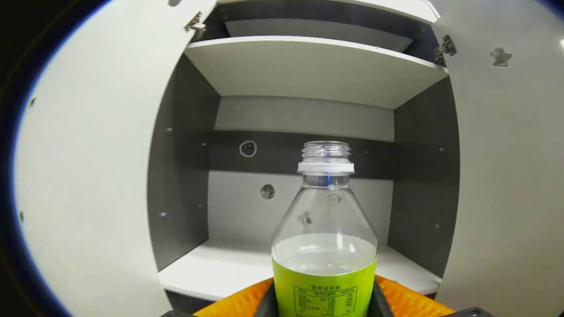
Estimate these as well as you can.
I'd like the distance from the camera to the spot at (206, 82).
45.0 cm.
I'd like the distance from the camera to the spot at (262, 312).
8.2 cm.
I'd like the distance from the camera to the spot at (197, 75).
39.4 cm.
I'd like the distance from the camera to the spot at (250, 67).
39.9 cm.
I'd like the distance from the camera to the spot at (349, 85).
43.4 cm.
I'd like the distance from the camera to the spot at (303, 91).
49.7 cm.
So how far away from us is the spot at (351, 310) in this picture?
7.7 cm.
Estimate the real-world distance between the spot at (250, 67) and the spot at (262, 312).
44.6 cm.
